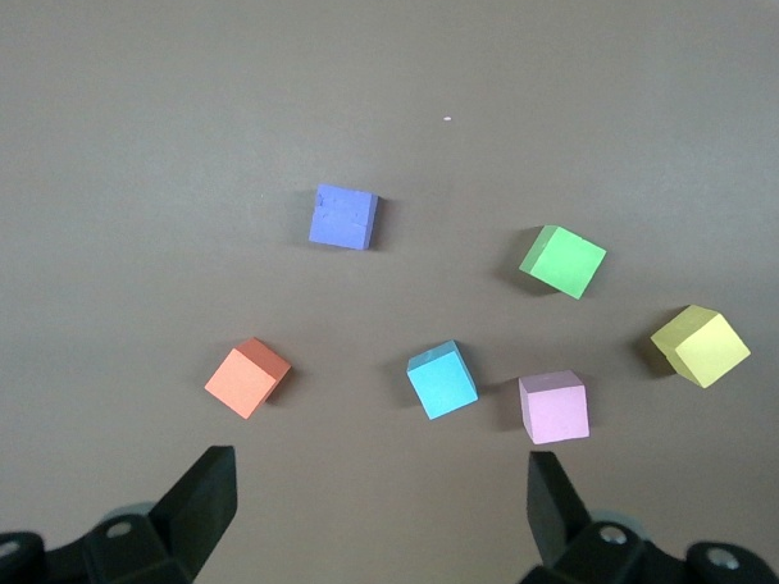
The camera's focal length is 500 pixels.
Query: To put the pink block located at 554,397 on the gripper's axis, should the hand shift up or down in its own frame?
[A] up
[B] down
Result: B
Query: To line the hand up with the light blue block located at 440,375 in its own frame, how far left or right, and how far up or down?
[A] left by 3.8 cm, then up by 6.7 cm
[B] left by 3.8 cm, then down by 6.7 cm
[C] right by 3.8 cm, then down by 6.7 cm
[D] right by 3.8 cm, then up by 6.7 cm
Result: C
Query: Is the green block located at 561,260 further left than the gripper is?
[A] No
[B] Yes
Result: A
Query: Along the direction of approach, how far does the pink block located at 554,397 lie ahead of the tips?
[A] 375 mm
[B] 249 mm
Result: A
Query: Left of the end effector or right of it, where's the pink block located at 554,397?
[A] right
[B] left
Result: A
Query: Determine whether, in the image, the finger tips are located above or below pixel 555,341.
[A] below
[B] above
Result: A
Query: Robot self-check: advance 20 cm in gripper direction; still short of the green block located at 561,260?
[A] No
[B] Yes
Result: B
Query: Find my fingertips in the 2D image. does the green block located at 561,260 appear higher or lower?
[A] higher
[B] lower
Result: A
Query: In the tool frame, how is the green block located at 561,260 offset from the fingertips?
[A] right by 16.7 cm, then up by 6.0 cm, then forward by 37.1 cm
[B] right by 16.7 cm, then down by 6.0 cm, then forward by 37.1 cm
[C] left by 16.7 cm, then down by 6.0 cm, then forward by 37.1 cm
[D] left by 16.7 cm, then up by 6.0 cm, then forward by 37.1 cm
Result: A
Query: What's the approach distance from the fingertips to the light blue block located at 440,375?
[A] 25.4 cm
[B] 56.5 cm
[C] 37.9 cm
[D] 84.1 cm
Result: C
